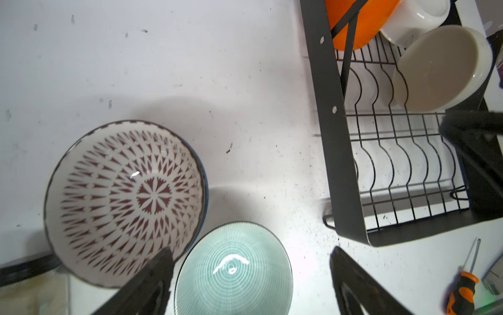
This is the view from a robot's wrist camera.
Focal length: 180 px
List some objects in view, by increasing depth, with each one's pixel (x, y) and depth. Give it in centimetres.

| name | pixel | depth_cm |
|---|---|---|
| patterned bowl | [125, 192] | 17.2 |
| light green bowl | [238, 268] | 22.1 |
| white cup | [447, 64] | 25.5 |
| white cup | [411, 19] | 28.6 |

